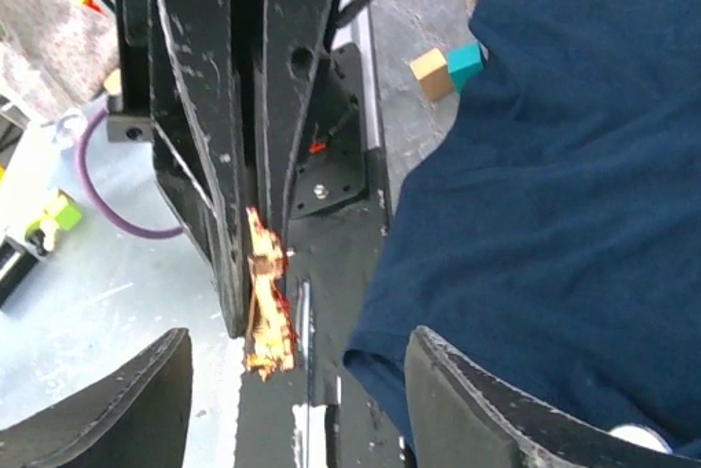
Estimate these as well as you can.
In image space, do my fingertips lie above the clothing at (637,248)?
No.

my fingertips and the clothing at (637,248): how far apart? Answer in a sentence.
The gap between the jaw tips and the clothing at (637,248) is about 24.0 centimetres.

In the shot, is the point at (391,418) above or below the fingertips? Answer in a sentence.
In the shot, the point at (391,418) is below the fingertips.

